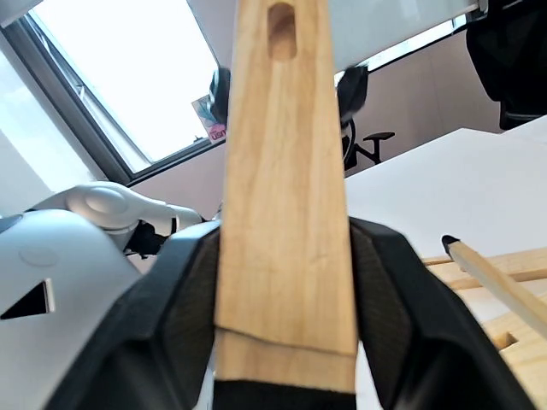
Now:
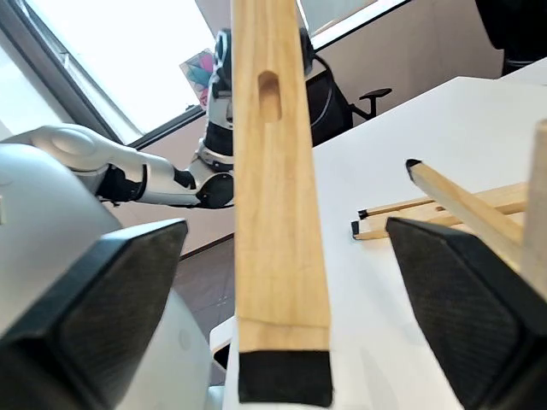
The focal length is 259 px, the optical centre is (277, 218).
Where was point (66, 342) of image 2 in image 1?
on the gripper
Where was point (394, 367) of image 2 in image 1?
out of view
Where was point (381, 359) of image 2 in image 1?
out of view
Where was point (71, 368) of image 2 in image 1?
on the gripper
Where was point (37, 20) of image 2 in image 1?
[58, 52]
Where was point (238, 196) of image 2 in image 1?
moved
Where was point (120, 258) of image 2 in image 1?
on the gripper
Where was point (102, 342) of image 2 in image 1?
on the gripper
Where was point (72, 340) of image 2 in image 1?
on the gripper
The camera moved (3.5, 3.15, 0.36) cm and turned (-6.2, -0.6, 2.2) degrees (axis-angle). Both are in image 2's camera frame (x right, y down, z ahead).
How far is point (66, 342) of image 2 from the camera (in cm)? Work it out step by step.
Match in image 1: it moves with the camera, so can't triangulate
Depth by eye ≈ 4.6 cm
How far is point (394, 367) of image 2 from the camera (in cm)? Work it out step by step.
Match in image 1: out of view, so can't triangulate
Depth by eye ≈ 25.1 cm
